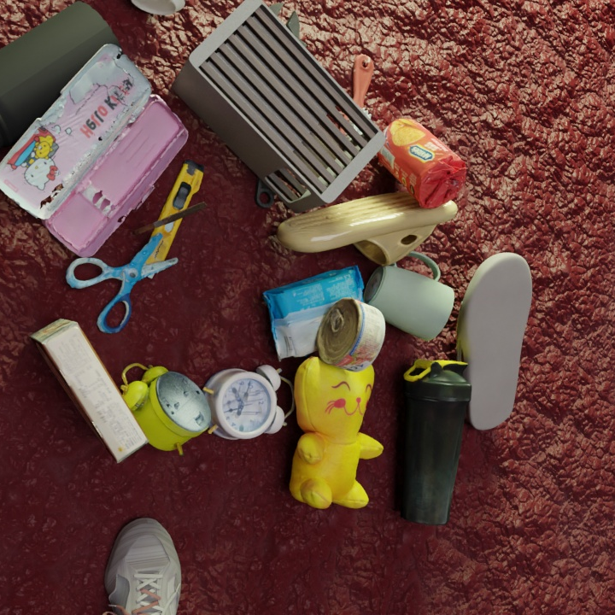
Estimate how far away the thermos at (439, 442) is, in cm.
108.1
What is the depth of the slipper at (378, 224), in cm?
104.6
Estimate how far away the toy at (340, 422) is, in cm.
100.8
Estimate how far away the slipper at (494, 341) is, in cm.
114.9
